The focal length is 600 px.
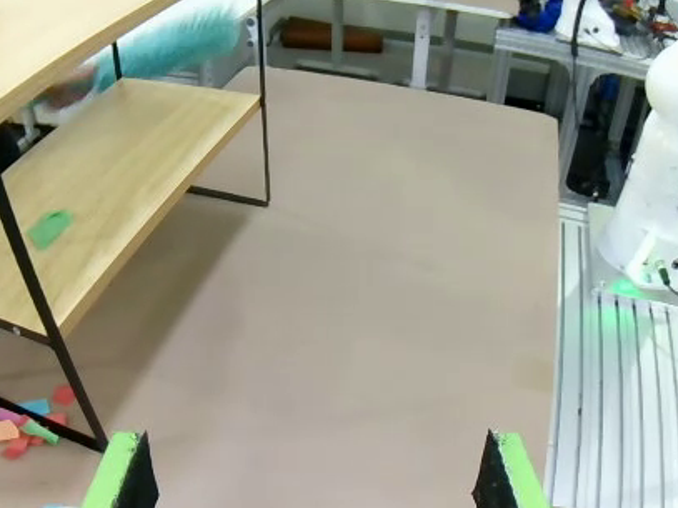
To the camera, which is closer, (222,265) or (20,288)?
(20,288)

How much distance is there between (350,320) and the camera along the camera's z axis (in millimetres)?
649

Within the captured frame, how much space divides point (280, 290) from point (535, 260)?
0.319 meters

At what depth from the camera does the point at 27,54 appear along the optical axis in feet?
1.160

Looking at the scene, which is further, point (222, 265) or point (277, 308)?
point (222, 265)

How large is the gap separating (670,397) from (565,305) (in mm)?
216

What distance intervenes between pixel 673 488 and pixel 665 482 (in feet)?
0.048

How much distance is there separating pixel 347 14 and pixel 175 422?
341.0 centimetres

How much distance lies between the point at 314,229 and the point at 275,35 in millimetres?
2875

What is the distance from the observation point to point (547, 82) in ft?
9.173

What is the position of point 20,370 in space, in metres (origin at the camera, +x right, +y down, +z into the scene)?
(-0.337, 0.123, 0.572)

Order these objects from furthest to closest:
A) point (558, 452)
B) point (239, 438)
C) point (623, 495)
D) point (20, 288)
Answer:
point (558, 452)
point (623, 495)
point (239, 438)
point (20, 288)

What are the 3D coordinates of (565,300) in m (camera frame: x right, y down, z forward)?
(0.349, 0.070, 0.886)

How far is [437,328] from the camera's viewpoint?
64.3cm

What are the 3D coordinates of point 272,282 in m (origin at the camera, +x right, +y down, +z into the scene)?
(-0.076, 0.032, 0.689)

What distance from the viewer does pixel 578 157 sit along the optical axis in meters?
2.328

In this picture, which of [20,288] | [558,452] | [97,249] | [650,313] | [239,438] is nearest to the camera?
[20,288]

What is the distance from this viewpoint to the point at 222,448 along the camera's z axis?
20.48 inches

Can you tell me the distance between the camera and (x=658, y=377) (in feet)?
2.525

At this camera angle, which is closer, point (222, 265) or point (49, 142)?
point (49, 142)

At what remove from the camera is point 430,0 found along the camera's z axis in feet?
6.008

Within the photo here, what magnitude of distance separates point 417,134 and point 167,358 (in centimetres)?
55.8

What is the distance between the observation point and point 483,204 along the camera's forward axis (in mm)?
819
